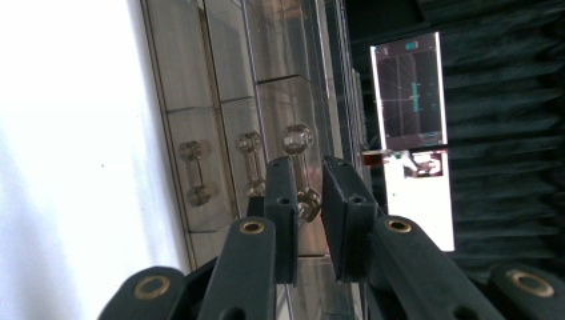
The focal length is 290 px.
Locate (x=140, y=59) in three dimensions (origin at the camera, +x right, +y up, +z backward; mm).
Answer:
(-74, 54, -152)

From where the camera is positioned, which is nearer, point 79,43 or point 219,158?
point 79,43

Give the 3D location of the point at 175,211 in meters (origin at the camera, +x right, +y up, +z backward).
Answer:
(-0.062, -0.029, -0.168)

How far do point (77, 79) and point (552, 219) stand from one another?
245.5 centimetres

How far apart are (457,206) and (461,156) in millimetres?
321

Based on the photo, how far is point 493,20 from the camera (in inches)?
64.51

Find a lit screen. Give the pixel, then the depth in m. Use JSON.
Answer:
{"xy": [408, 94], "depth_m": 1.568}

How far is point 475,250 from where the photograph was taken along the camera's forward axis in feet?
6.181

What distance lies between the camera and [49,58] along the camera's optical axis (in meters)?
0.108

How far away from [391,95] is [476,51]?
0.616 meters

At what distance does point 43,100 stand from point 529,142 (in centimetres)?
227.0

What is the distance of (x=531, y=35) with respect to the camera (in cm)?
162.9

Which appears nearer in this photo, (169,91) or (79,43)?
(79,43)

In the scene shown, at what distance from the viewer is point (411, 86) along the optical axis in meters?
1.559

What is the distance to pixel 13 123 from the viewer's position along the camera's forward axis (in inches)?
3.75

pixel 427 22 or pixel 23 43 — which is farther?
pixel 427 22

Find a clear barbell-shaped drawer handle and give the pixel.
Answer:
(297, 140)

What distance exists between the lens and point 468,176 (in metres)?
1.806

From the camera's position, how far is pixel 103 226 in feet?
0.404
